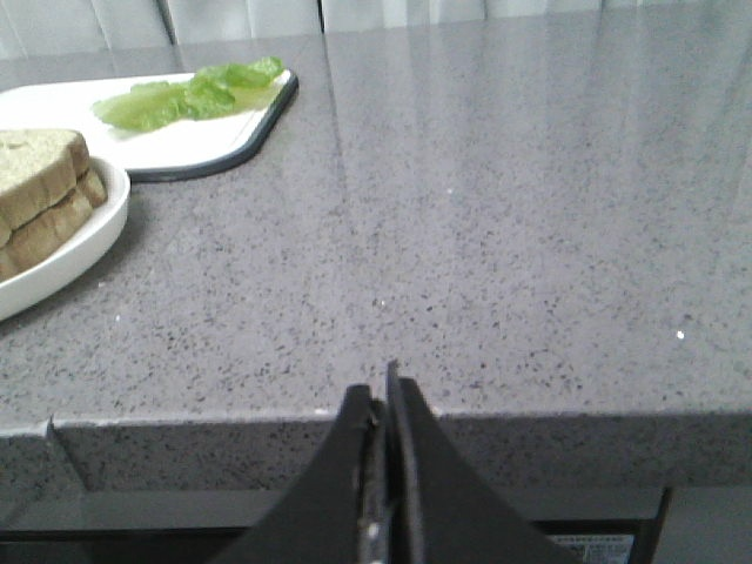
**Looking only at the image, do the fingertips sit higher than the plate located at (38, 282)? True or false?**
False.

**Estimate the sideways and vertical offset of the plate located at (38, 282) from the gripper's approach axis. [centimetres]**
14.6 cm to the left, 2.2 cm down.

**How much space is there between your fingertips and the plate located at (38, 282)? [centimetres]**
19.7 cm.

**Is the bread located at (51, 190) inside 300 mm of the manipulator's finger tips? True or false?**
True.

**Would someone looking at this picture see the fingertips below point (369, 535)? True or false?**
False.

